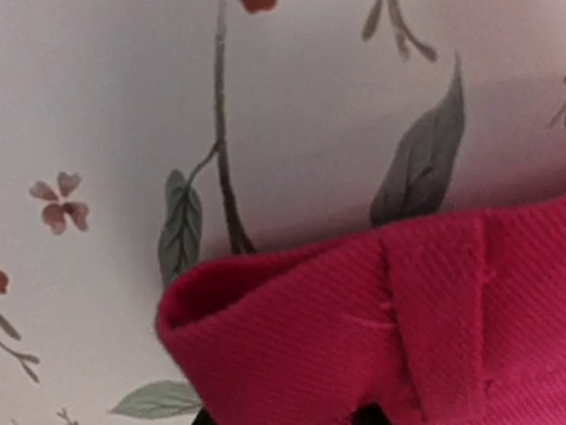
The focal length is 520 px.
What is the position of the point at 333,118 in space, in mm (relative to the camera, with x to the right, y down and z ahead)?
(7, -13, 71)

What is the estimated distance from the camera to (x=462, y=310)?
0.08 metres

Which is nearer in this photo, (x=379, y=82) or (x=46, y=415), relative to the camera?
(x=379, y=82)

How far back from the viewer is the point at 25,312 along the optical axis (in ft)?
0.29

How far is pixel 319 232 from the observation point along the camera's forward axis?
7.9 centimetres

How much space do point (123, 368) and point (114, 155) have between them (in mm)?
45

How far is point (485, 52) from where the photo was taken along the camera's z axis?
65 mm

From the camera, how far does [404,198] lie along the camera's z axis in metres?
0.08

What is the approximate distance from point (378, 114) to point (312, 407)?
49 millimetres

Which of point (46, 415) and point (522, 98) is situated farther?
point (46, 415)

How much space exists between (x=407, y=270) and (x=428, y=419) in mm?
38

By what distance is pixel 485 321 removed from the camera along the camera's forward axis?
8.1cm

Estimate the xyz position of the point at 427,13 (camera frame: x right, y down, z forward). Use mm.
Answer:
(19, -26, 63)

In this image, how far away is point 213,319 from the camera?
0.07 meters

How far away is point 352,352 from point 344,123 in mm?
37

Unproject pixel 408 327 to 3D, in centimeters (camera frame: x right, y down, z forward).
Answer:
(2.0, 1.9, 8.1)

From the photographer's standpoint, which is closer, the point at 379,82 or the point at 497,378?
the point at 379,82

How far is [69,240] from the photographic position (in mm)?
81

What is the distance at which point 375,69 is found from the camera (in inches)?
2.64

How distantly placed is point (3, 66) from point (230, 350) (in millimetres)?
54
